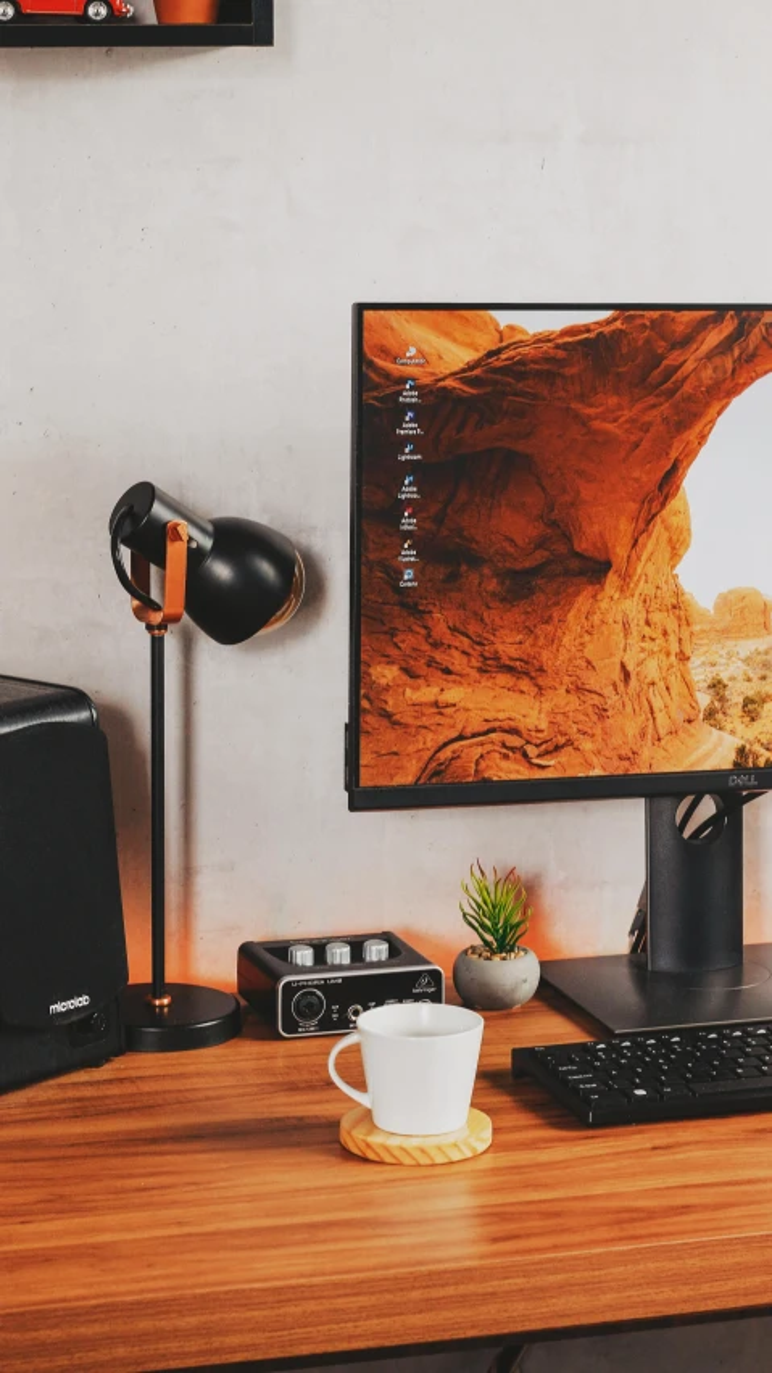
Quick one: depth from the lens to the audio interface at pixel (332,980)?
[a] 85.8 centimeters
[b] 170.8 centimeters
b

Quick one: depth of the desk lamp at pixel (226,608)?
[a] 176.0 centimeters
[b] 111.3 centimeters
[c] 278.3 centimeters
a

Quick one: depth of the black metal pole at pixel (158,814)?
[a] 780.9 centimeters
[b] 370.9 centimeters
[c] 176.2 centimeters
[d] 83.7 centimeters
c

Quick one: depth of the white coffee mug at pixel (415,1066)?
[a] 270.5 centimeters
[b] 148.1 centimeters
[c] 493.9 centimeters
b

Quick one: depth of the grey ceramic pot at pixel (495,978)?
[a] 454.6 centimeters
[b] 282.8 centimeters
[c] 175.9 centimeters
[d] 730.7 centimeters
c

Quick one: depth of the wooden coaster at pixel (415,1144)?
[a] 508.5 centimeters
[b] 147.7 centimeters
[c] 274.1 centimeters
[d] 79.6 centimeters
b

